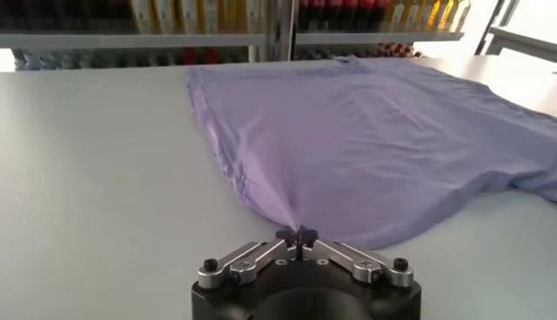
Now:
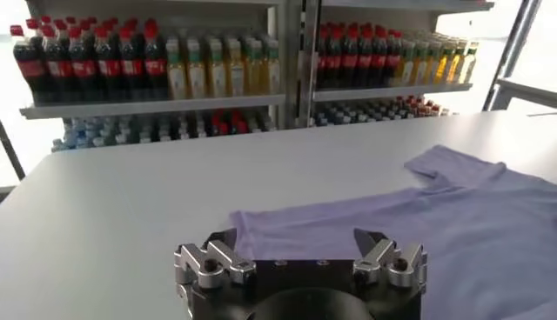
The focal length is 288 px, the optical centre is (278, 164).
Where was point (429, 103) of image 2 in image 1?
[418, 53]
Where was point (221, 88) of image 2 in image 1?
[192, 22]
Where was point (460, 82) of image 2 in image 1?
[452, 30]
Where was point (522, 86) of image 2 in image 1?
[517, 36]
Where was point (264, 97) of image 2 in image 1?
[241, 36]
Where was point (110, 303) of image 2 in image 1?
[23, 228]
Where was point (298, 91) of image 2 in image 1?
[278, 31]
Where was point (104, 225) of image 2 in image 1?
[30, 149]
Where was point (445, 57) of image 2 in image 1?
[438, 1]
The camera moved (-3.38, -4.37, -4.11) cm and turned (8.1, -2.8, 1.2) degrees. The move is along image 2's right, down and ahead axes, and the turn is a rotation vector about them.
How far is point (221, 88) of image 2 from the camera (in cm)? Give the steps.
In image 1: (192, 22)
Lens distortion: small
Without the rotation = (192, 22) rotated by (-8.1, 2.8, -1.2) degrees = (209, 73)
Disparity in y = 73 − 88 = -15 px
Pixels from centre = 73 − 164 = -91 px
Depth = (focal length × move down − pixels from centre × move ahead) / disparity = (288 × (-4.37) − (-91) × (-4.11)) / (-15) = (-1258.56 − 374.01) / (-15) = -1632.57 / (-15) = 108.8 cm
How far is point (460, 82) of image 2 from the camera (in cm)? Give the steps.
In image 1: (452, 30)
Lens distortion: small
Without the rotation = (452, 30) rotated by (-8.1, 2.8, -1.2) degrees = (459, 70)
Disparity in y = 70 − 82 = -12 px
Pixels from centre = 70 − 164 = -94 px
Depth = (focal length × move down − pixels from centre × move ahead) / disparity = (288 × (-4.37) − (-94) × (-4.11)) / (-12) = (-1258.56 − 386.34) / (-12) = -1644.9 / (-12) = 137.1 cm
